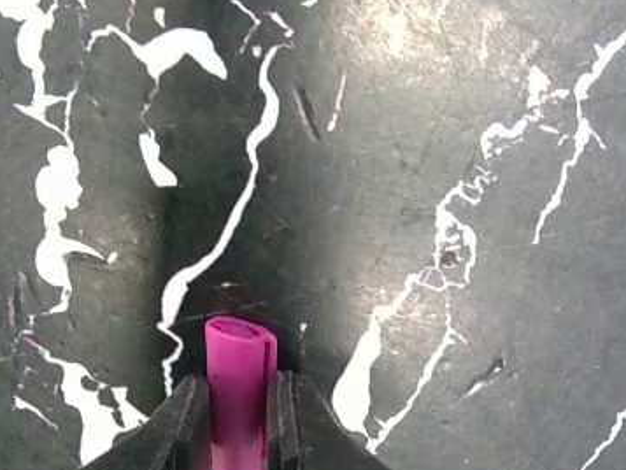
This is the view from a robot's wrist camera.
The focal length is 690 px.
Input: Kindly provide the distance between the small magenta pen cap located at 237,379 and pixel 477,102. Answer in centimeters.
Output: 7.1 cm
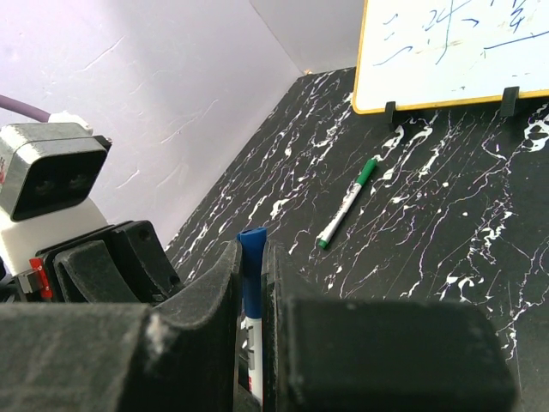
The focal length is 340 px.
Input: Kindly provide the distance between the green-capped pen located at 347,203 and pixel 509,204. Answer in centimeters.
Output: 17.9 cm
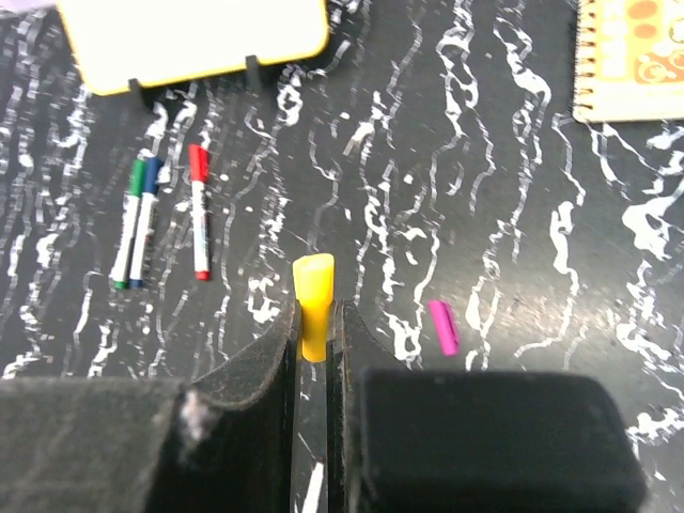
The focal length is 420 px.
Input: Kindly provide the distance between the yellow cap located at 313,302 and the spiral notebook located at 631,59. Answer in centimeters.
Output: 31.1 cm
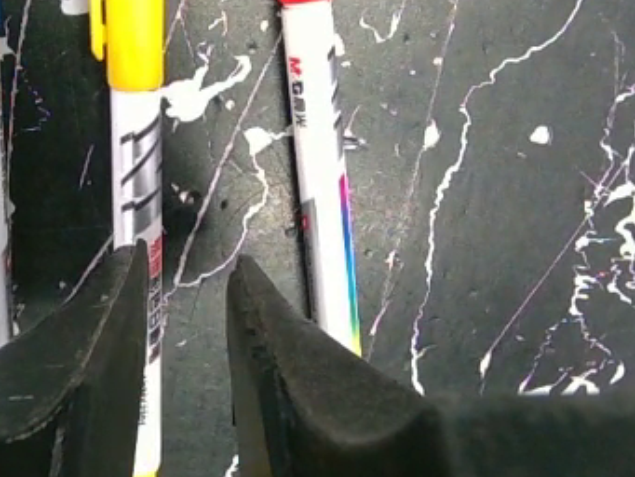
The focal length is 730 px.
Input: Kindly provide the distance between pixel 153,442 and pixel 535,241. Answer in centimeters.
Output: 10.4 cm
